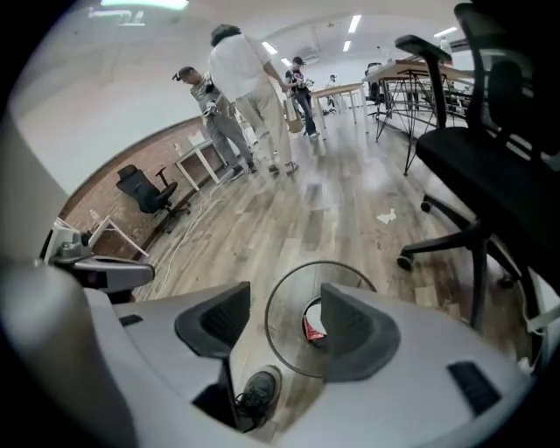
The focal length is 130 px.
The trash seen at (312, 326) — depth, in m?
0.367 m.
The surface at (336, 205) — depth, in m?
0.781 m.
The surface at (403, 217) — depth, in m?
0.543 m.
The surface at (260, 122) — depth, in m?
1.122 m.
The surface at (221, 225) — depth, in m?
1.099 m.
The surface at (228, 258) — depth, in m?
0.782 m.
